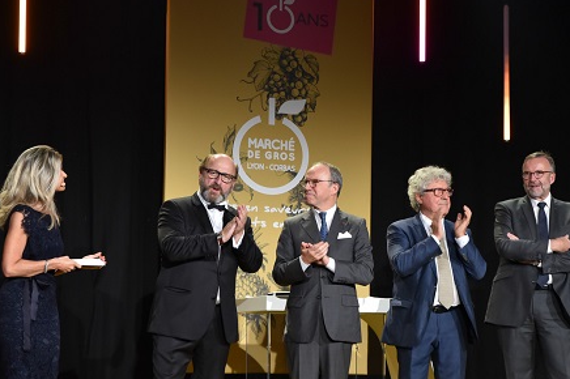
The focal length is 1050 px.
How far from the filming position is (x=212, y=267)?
5.40 meters

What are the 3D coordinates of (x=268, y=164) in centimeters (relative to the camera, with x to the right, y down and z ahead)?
(-11, -16, 678)

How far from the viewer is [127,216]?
21.2ft

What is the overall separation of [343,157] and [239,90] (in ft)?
2.64

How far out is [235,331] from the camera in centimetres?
548

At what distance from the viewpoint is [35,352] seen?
458 cm

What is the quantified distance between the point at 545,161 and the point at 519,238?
1.49ft

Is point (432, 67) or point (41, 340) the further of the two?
point (432, 67)

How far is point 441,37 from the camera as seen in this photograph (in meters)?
7.33

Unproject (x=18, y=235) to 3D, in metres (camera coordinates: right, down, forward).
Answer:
(-1.18, 0.21, 4.62)

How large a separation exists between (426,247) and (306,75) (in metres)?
1.96

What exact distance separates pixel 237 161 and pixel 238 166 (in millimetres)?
34

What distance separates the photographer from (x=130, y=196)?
6468mm

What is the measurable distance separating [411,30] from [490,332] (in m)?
2.14

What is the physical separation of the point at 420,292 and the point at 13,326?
2138mm

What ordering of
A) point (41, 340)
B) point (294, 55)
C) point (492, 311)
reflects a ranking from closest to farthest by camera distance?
point (41, 340) → point (492, 311) → point (294, 55)

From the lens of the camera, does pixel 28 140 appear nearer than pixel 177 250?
No

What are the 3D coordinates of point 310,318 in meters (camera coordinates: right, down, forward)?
(0.13, 0.66, 5.39)

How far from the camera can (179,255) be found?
17.3 ft

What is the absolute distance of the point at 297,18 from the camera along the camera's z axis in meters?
6.94

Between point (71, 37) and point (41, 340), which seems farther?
point (71, 37)

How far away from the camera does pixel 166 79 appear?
6.57 m

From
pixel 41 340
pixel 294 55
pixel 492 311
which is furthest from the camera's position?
pixel 294 55
